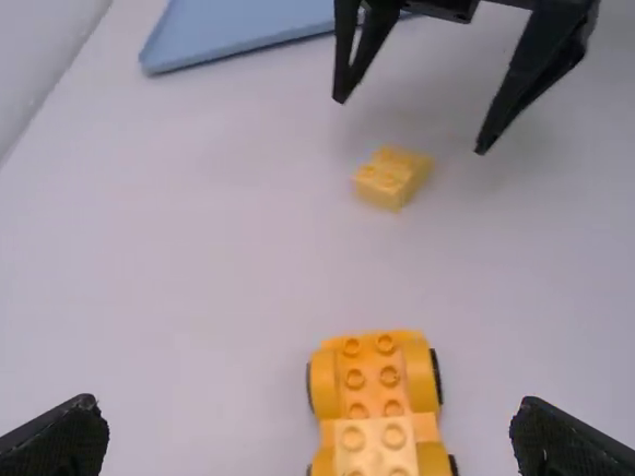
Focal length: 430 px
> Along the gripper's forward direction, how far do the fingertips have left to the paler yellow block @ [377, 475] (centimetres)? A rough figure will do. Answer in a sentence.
The along-axis distance from the fingertips to the paler yellow block @ [377, 475] works out to 4 cm.
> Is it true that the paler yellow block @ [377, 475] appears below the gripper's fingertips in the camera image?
Yes.
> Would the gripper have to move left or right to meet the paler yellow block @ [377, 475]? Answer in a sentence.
Relative to the gripper, the paler yellow block @ [377, 475] is on the right.
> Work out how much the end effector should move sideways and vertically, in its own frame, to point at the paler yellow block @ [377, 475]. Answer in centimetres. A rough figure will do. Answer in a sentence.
To line the gripper up with the paler yellow block @ [377, 475] in its own frame, it should move 3 cm right and 7 cm down.
